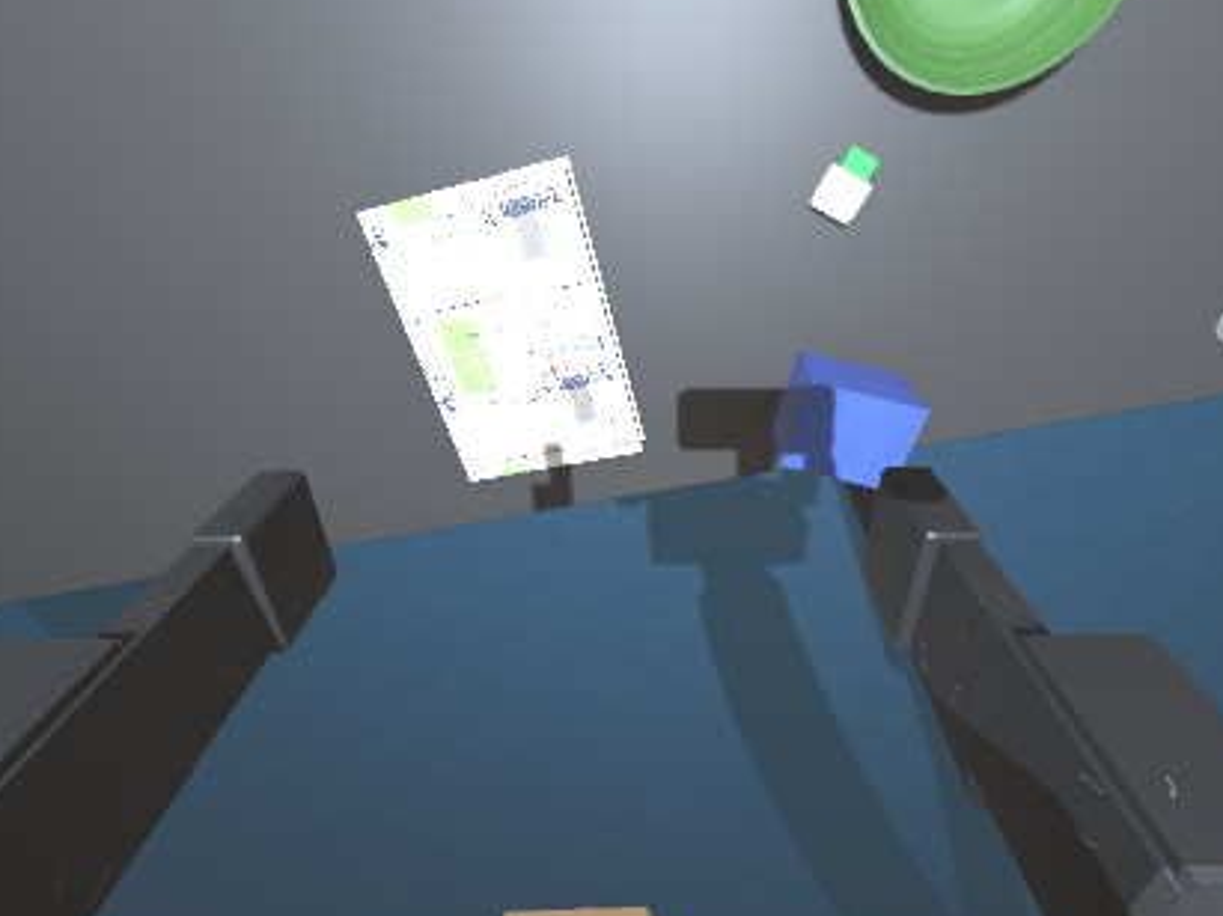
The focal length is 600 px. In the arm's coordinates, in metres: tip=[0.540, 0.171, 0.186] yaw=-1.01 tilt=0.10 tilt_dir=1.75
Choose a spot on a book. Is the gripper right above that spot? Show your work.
Book: pixel (510, 319)
Spot straight below the gripper: (667, 265)
Gap right in the image ≈ -0.091 m
Gap up in the image ≈ -0.029 m
Image right, in the arm's axes = (cos(yaw), sin(yaw)) = (cos(-1.01), sin(-1.01)) = (0.532, -0.847)
Image up, in the arm's axes = (-sin(yaw), cos(yaw)) = (0.847, 0.532)
Move = gap right * image right + gap up * image up = -0.091 * (0.532, -0.847) + (-0.029) * (0.847, 0.532) = (-0.073, 0.062) m
New position = tip + move = (0.540, 0.171) + (-0.073, 0.062) = (0.467, 0.233) m
Length of the move = sqrt((-0.073)^2 + 0.062^2) = 0.096 m
Lined up (within 0.02 m)? 0.096 >= 0.02, so no
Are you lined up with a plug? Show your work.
Plug: pixel (846, 185)
Spot straight below the gripper: (667, 265)
Gap right in the image ≈ 0.092 m
Gap up in the image ≈ 0.044 m
Image right, in the arm's axes = (cos(yaw), sin(yaw)) = (cos(-1.01), sin(-1.01)) = (0.532, -0.847)
Image up, in the arm's axes = (-sin(yaw), cos(yaw)) = (0.847, 0.532)
Move = gap right * image right + gap up * image up = 0.092 * (0.532, -0.847) + 0.044 * (0.847, 0.532) = (0.086, -0.055) m
New position = tip + move = (0.540, 0.171) + (0.086, -0.055) = (0.626, 0.116) m
Length of the move = sqrt(0.086^2 + (-0.055)^2) = 0.102 m
Lined up (within 0.02 m)? 0.102 >= 0.02, so no
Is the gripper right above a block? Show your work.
Block: pixel (846, 420)
Spot straight below the gripper: (667, 265)
Gap right in the image ≈ 0.100 m
Gap up in the image ≈ -0.071 m
Image right, in the arm's axes = (cos(yaw), sin(yaw)) = (cos(-1.01), sin(-1.01)) = (0.532, -0.847)
Image up, in the arm's axes = (-sin(yaw), cos(yaw)) = (0.847, 0.532)
Move = gap right * image right + gap up * image up = 0.100 * (0.532, -0.847) + (-0.071) * (0.847, 0.532) = (-0.007, -0.122) m
New position = tip + move = (0.540, 0.171) + (-0.007, -0.122) = (0.533, 0.049) m
Length of the move = sqrt((-0.007)^2 + (-0.122)^2) = 0.122 m
Lined up (within 0.02 m)? 0.122 >= 0.02, so no
